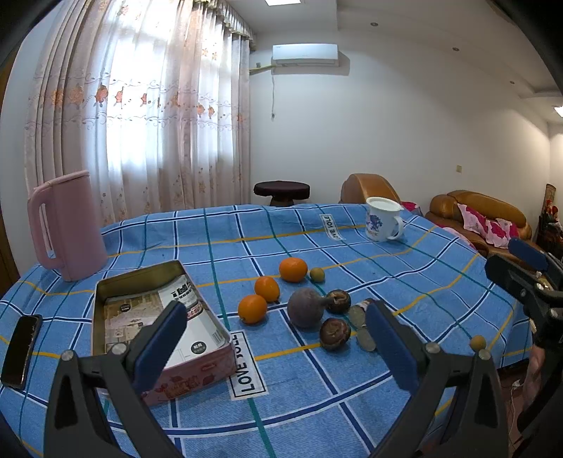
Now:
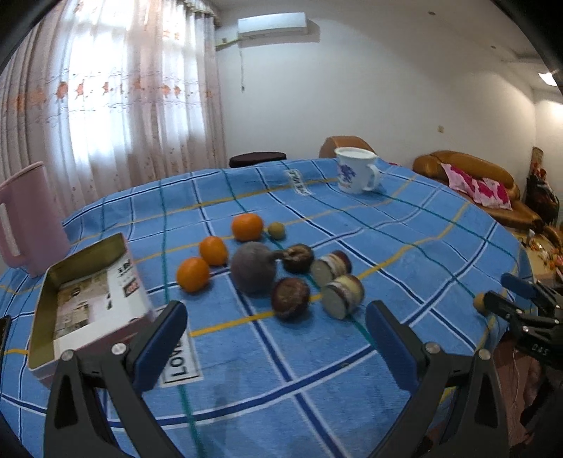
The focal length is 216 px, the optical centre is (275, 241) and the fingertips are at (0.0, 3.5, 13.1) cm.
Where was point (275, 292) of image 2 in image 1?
[323, 329]
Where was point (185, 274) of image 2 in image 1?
[246, 308]
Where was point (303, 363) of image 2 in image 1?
[344, 381]
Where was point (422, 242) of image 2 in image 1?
[434, 291]
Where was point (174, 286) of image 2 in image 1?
[232, 317]
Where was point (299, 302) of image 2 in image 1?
[344, 338]
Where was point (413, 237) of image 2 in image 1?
[427, 287]
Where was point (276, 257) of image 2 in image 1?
[325, 301]
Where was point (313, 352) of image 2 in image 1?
[351, 374]
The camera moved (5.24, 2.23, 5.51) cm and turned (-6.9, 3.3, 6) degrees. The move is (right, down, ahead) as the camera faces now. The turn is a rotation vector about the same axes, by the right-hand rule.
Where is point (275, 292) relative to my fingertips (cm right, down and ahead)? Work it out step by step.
In image 1: (323, 329)
Lens distortion: too large to triangulate
Estimated depth ~ 19.3 cm
Right of the camera = (x - centre x) * depth / focal length = (275 - 275) * 19.3 / 216 = 0.0 cm
Down from the camera = (y - centre y) * depth / focal length = (292 - 241) * 19.3 / 216 = 4.6 cm
From the fingertips = (right, down, depth) - fingertips = (0.0, 4.6, 19.3) - (0.0, 3.5, 13.1) = (0.0, 1.1, 6.2) cm
Between the fingers? no
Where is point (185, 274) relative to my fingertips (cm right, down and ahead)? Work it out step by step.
In image 1: (246, 308)
Lens distortion: too large to triangulate
Estimated depth ~ 21.0 cm
Right of the camera ~ -9.4 cm
Down from the camera ~ 3.5 cm
From the fingertips = (right, down, depth) - fingertips = (-9.4, 3.5, 21.0) - (0.0, 3.5, 13.1) = (-9.4, 0.0, 7.9) cm
Between the fingers? no
